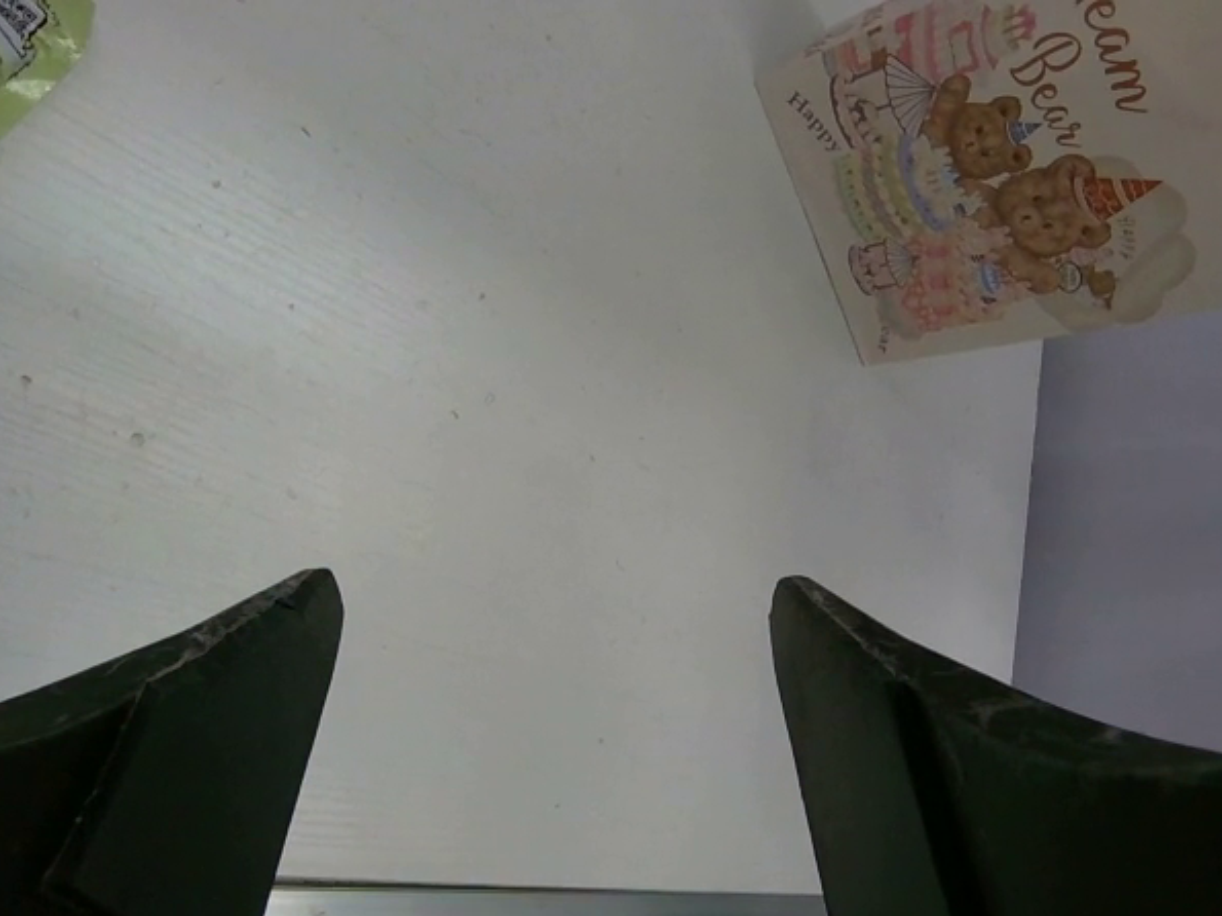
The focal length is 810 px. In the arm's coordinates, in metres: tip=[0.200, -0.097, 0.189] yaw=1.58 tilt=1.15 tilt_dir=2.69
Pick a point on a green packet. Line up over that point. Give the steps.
Green packet: at (5, 50)
Spot straight below the gripper: (204, 576)
Error right in the picture ≈ -0.067 m
Error up in the picture ≈ 0.149 m
Picture right, in the arm's axes = (cos(yaw), sin(yaw)) = (cos(1.58), sin(1.58)) = (-0.009, 1.000)
Picture up, in the arm's axes = (-sin(yaw), cos(yaw)) = (-1.000, -0.009)
Move = error right × picture right + error up × picture up = -0.067 × (-0.009, 1.000) + 0.149 × (-1.000, -0.009) = (-0.148, -0.068) m
Goal = tip + move = (0.200, -0.097) + (-0.148, -0.068) = (0.052, -0.165) m
Length of the move = √((-0.148)² + (-0.068)²) = 0.163 m
Lined up before moving (within 0.02 m)? 0.163 ≥ 0.02, so no
